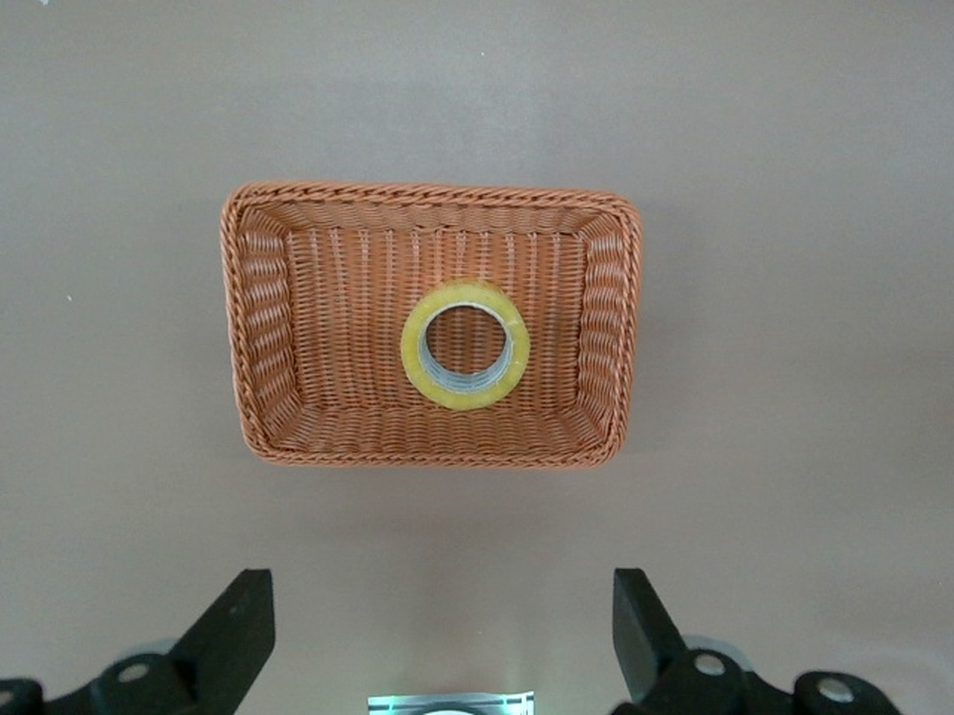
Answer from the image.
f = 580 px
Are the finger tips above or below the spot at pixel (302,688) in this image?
above
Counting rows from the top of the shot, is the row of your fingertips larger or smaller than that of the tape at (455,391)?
larger
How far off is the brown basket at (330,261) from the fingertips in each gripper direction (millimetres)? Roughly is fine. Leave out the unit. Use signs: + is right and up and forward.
-128, +124, +374
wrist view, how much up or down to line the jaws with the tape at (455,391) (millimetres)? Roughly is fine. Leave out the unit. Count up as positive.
+7
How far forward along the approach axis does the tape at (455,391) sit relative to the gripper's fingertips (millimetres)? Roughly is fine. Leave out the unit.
354
